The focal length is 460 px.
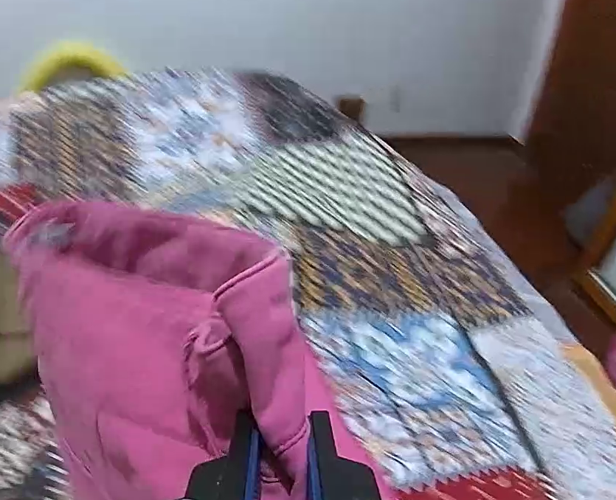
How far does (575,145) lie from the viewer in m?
1.920

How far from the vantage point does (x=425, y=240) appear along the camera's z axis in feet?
1.910

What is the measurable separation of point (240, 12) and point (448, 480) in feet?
4.994

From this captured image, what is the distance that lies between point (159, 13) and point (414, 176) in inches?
43.37

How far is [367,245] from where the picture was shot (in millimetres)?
535

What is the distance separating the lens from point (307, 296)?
1.438 feet

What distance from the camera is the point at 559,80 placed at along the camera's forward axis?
1.932 m

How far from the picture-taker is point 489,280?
534mm

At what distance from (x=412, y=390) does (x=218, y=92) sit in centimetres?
58.9

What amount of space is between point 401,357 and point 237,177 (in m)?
0.304

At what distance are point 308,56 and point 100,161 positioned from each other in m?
1.181

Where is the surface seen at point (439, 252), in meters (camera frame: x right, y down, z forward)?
(0.169, 0.001, 0.569)

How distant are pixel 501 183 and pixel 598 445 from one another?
1856 millimetres

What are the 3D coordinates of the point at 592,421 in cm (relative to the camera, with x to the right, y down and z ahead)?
(27.9, 15.4, 35.5)

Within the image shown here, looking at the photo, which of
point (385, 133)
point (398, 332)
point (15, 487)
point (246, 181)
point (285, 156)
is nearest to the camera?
point (15, 487)

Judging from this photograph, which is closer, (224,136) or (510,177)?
(224,136)

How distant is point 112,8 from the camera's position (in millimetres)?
1196

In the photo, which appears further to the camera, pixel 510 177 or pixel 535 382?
pixel 510 177

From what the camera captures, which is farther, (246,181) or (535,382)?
(246,181)

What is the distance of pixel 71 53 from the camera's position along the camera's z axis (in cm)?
120.5

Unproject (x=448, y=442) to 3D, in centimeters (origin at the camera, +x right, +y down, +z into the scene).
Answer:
(10.8, 14.1, 30.7)

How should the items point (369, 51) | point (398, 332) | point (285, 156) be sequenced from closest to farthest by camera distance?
1. point (398, 332)
2. point (285, 156)
3. point (369, 51)

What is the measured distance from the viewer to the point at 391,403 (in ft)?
1.113
